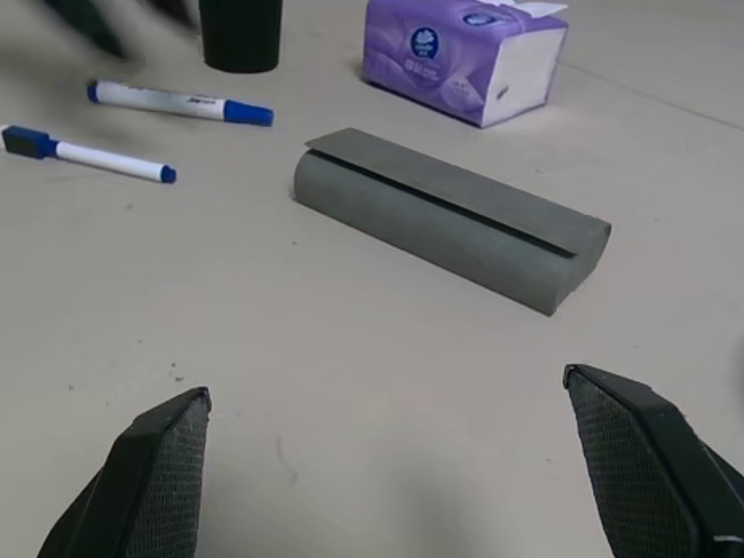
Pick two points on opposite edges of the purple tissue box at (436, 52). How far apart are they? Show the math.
Physical size ≈ 14.9 cm
Endpoints: (365, 35), (553, 80)
Apparent size = √((553 - 365)² + (80 - 35)²) = 193 px
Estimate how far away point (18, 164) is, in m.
0.362
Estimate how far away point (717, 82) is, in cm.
58.8
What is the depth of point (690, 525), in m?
0.080
